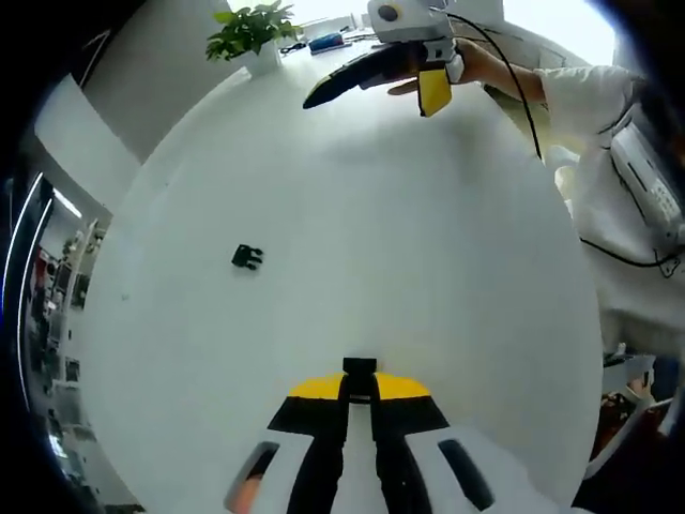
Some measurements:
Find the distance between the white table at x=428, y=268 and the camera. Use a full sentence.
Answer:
The white table at x=428, y=268 has a depth from the camera of 147 mm.
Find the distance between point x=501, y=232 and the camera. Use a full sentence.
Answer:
Point x=501, y=232 has a depth from the camera of 144 mm.
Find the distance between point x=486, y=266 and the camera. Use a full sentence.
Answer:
Point x=486, y=266 has a depth from the camera of 137 mm.
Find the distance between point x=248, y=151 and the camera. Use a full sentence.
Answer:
Point x=248, y=151 has a depth from the camera of 267 mm.
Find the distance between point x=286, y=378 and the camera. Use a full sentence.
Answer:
Point x=286, y=378 has a depth from the camera of 138 mm.
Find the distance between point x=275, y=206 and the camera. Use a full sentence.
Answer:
Point x=275, y=206 has a depth from the camera of 202 mm.
